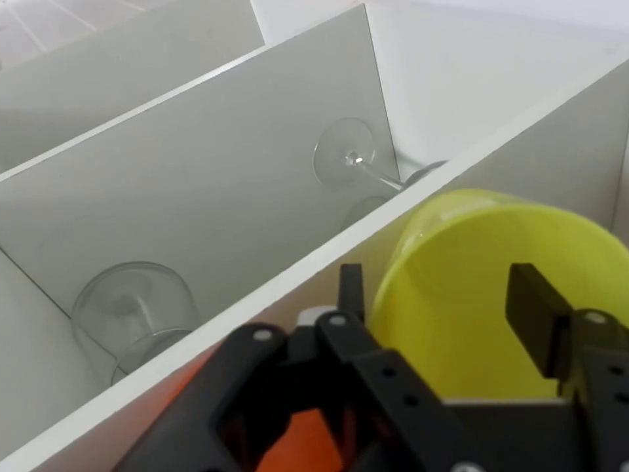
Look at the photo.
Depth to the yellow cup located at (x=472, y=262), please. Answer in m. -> Around 0.182 m
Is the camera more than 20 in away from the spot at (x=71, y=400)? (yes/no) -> No
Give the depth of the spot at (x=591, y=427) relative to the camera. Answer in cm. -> Around 7.5 cm
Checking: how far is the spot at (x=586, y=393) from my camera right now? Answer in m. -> Around 0.085 m
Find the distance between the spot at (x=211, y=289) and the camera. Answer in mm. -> Around 465 mm
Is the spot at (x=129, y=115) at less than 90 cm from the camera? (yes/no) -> Yes
